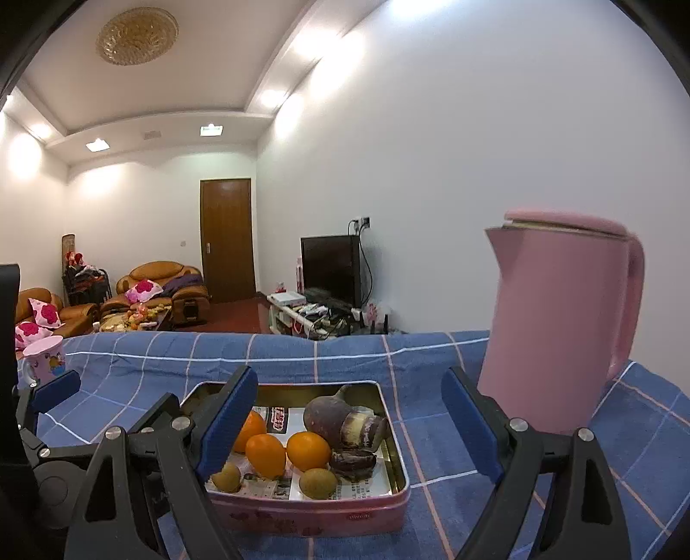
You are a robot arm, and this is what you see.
Quick one: the spot at <139, 408> or the spot at <245, 176>, which is farther out from the camera?
(A) the spot at <139, 408>
(B) the spot at <245, 176>
Answer:
B
Does the spot at <259, 285> lie beyond 10m of the camera?
(A) No
(B) Yes
Answer:
A
Which is at less depth: the spot at <233, 140> or the spot at <529, 135>?
(A) the spot at <233, 140>
(B) the spot at <529, 135>
Answer:
B
Between the spot at <281, 417> and the spot at <267, 84>, which is further from where the shot was taken?
(A) the spot at <267, 84>
(B) the spot at <281, 417>
Answer:
A
